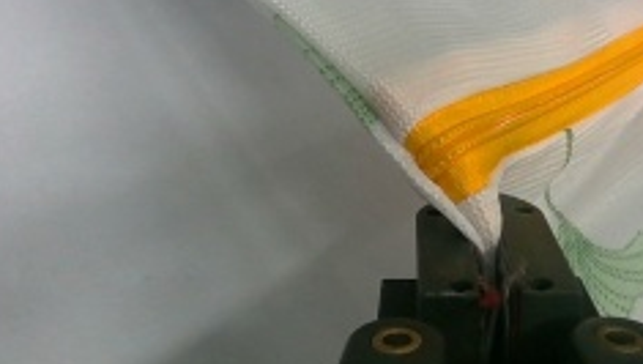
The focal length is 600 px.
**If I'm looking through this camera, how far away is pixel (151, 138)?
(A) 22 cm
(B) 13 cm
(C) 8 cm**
B

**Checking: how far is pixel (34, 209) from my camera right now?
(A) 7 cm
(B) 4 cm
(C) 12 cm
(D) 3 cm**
C

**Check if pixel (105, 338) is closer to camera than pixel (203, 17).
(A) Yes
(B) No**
A

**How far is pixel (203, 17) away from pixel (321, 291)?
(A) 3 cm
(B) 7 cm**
B

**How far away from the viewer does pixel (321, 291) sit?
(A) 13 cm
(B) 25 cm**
A

